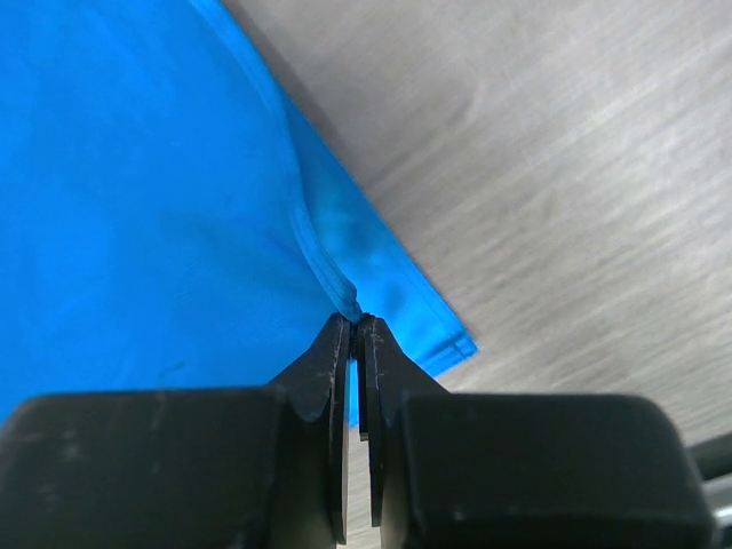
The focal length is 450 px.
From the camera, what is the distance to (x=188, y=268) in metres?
0.186

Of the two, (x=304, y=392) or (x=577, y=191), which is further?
(x=577, y=191)

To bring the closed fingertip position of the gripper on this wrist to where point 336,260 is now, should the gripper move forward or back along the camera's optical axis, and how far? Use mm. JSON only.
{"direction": "forward", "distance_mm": 44}

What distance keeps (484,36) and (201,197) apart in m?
0.122

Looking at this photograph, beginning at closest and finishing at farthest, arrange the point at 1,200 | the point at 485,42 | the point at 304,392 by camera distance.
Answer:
the point at 304,392 → the point at 485,42 → the point at 1,200

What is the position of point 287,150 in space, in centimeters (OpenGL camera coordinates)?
(-3.1, 4.8, -17.3)

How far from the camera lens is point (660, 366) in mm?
192

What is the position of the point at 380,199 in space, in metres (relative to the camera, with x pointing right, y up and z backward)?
(0.005, 0.031, -0.186)

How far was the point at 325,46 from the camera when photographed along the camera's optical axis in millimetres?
167

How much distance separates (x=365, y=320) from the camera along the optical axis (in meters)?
0.142

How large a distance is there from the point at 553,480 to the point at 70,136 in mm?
196

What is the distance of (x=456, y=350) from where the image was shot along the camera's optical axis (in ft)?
0.672

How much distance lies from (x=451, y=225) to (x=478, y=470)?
0.160 metres

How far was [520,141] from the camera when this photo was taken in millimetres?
167

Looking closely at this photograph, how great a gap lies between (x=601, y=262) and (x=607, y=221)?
0.017 m

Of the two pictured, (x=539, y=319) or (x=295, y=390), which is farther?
(x=539, y=319)

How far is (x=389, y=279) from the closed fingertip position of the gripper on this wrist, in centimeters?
5.1

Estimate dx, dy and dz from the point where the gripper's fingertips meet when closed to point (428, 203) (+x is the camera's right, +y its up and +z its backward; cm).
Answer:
(2.8, 4.7, -3.4)

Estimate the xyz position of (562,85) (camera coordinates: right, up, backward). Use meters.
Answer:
(0.069, 0.067, -0.158)

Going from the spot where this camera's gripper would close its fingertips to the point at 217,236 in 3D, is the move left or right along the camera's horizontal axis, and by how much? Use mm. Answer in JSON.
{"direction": "left", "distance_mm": 58}

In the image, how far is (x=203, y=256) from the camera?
7.29 inches

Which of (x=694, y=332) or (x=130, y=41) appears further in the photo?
(x=694, y=332)

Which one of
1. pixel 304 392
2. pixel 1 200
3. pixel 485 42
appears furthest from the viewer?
pixel 1 200

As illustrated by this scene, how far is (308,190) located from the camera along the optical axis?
0.184m

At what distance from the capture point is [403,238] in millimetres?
191

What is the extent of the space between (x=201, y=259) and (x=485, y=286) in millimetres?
120

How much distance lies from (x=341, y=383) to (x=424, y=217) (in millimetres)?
101
